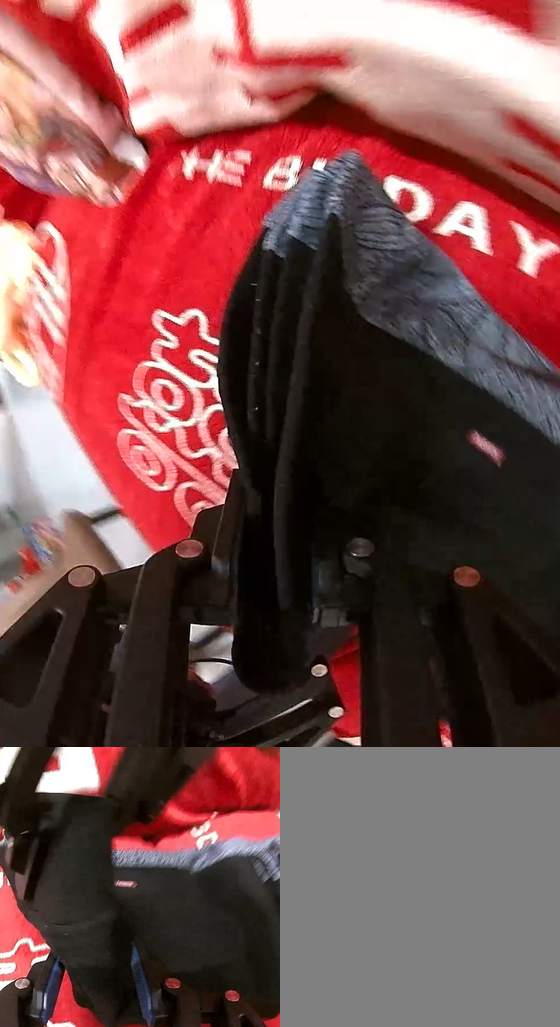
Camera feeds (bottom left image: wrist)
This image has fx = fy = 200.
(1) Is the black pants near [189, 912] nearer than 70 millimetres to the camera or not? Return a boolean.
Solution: False
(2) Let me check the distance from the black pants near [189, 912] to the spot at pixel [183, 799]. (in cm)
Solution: About 20.4 centimetres.
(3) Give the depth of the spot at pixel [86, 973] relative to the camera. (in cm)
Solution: About 9.0 centimetres.
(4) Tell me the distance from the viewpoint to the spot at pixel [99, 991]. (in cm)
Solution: About 9.6 centimetres.
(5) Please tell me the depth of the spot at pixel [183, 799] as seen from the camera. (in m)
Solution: About 0.287 metres.
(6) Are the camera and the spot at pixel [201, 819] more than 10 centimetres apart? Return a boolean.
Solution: True
